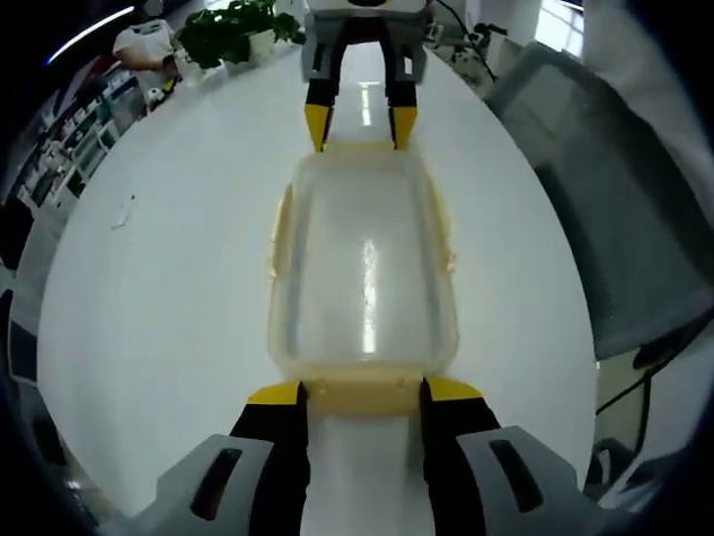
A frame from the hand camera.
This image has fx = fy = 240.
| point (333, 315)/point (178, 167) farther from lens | point (178, 167) |
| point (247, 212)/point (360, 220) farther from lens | point (247, 212) |
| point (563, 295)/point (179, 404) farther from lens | point (563, 295) |
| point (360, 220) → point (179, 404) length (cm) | 21.7 |
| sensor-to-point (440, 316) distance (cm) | 15.8 |
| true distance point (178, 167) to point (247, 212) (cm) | 20.1 |
